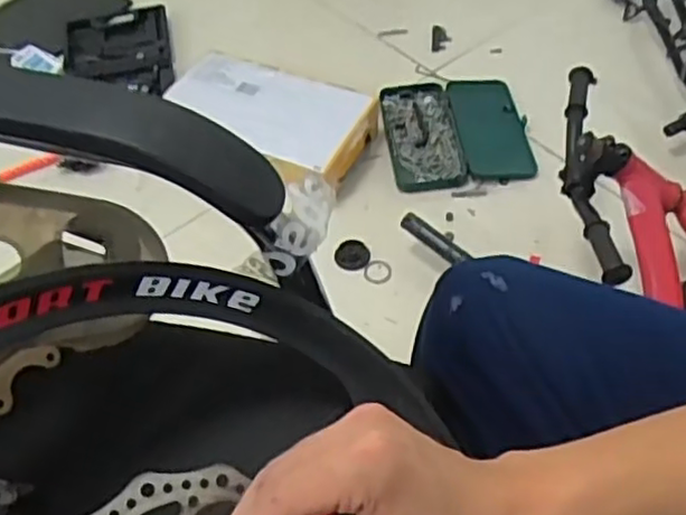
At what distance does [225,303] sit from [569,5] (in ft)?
4.403

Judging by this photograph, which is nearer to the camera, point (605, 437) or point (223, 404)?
point (605, 437)

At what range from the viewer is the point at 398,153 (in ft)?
4.311

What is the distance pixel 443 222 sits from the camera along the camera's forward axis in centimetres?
121.0

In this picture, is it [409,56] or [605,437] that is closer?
[605,437]

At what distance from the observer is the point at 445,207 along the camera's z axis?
1.231 m

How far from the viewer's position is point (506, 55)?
1.458m

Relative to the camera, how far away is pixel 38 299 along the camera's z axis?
418 mm

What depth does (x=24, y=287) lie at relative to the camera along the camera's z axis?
411 mm

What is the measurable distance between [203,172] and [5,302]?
127mm

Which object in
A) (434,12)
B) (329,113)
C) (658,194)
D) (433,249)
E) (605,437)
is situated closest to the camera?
(605,437)

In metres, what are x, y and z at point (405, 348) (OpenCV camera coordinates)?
(0.088, 0.128, 1.047)

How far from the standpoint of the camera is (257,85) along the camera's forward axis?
1.300 meters

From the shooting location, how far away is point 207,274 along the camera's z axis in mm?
466

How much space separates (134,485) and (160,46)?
1.200m

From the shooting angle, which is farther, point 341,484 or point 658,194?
point 658,194

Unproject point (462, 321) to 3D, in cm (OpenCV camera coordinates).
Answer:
(8.5, 4.6, 52.8)

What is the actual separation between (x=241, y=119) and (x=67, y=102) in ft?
2.907

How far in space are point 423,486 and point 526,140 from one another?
1.103 m

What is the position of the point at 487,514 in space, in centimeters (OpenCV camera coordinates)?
(6.0, 10.6, 30.8)

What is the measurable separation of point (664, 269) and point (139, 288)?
811 millimetres

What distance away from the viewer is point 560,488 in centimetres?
32.0

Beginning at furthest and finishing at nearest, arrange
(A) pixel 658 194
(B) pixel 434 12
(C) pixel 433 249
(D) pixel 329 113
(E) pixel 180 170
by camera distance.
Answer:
(B) pixel 434 12 → (D) pixel 329 113 → (C) pixel 433 249 → (A) pixel 658 194 → (E) pixel 180 170
